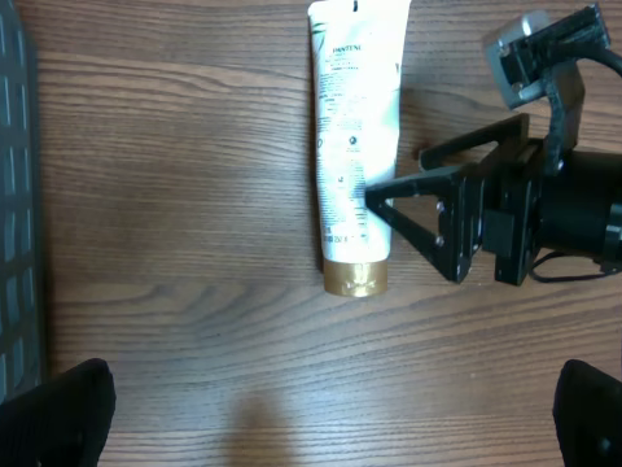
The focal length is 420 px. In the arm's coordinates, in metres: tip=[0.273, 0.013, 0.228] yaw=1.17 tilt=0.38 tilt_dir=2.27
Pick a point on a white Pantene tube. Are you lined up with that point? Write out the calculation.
White Pantene tube: at (358, 27)
Going straight down, the gripper lands at: (271, 241)
Error right in the picture ≈ 0.056 m
Error up in the picture ≈ 0.149 m
Picture right, in the arm's axes = (cos(yaw), sin(yaw)) = (cos(1.17), sin(1.17)) = (0.390, 0.921)
Picture up, in the arm's axes = (-sin(yaw), cos(yaw)) = (-0.921, 0.390)
Move = error right * picture right + error up * picture up = 0.056 * (0.390, 0.921) + 0.149 * (-0.921, 0.390) = (-0.115, 0.110) m
Goal = tip + move = (0.273, 0.013) + (-0.115, 0.110) = (0.158, 0.123) m
Length of the move = sqrt((-0.115)^2 + 0.110^2) = 0.159 m
Lined up (within 0.02 m)? 0.159 >= 0.02, so no
